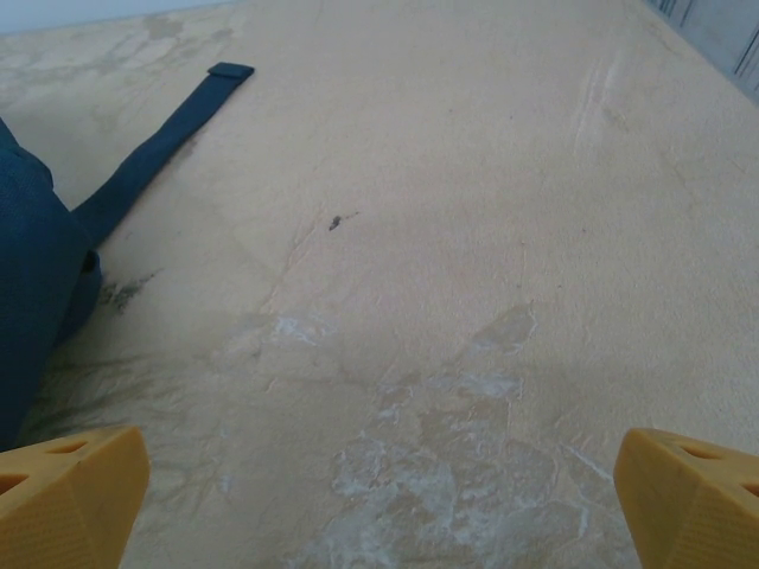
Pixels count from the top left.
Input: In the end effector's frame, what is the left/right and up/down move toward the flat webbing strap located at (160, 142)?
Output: Left: 4.8 inches, up: 1.0 inches
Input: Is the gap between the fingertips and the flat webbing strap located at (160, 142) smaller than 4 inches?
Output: No
